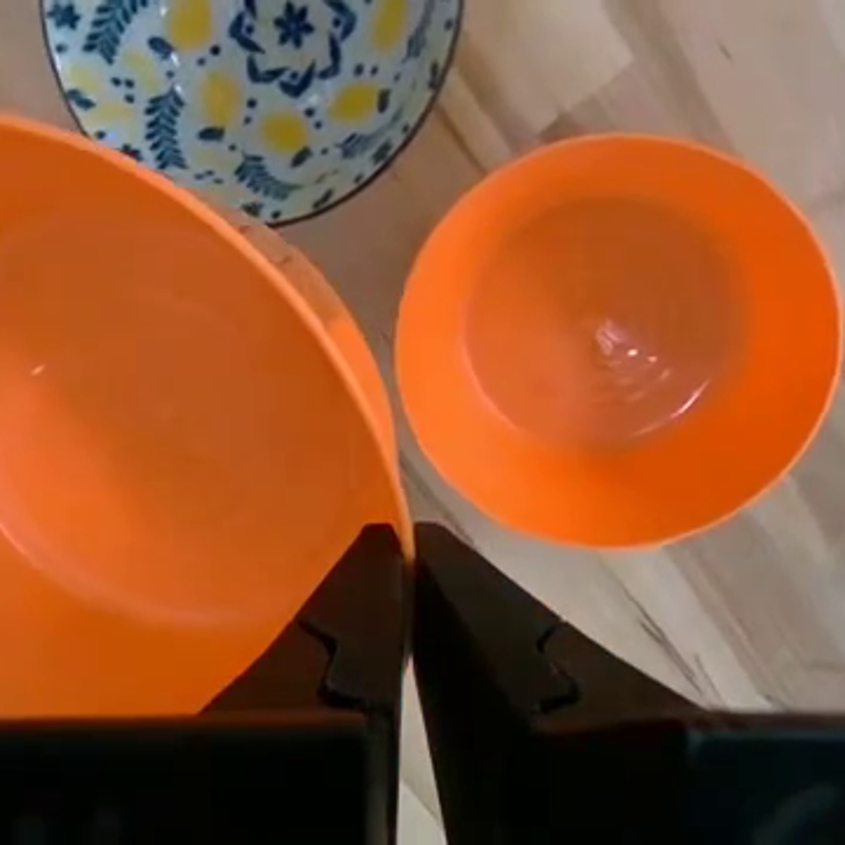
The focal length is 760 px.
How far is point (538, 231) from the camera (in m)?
0.24
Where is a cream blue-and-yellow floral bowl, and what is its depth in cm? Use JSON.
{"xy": [264, 95], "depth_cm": 24.5}
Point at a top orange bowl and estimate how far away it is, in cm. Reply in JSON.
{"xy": [618, 325], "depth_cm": 25.0}
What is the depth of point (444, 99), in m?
0.24
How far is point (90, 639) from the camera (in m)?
0.15
